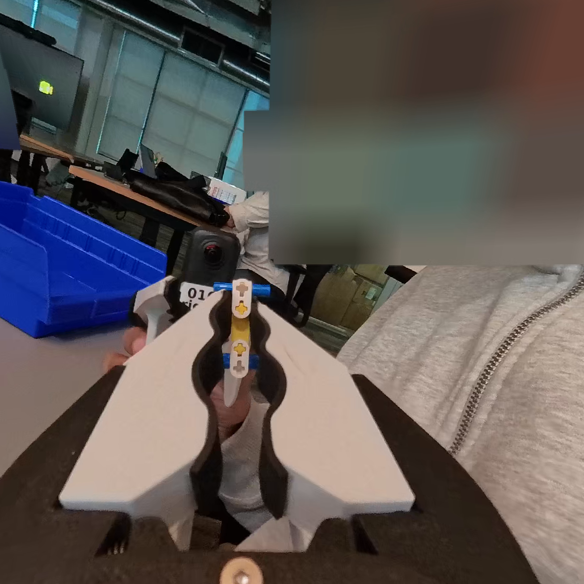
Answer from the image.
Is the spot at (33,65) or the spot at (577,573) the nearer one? The spot at (577,573)
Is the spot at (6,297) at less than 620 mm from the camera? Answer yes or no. Yes
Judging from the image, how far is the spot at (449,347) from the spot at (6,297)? 413 mm
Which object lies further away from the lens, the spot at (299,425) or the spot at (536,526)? The spot at (536,526)
